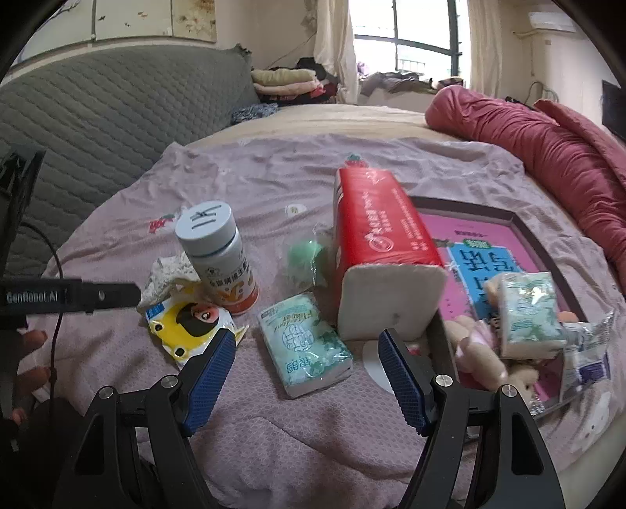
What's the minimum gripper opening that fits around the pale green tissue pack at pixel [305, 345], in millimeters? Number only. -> 53
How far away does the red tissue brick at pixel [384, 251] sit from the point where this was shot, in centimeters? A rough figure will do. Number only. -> 15
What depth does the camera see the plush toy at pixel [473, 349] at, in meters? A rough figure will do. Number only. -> 0.13
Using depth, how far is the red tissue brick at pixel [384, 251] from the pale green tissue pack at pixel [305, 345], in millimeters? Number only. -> 87
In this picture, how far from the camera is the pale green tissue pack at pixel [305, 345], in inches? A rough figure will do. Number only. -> 7
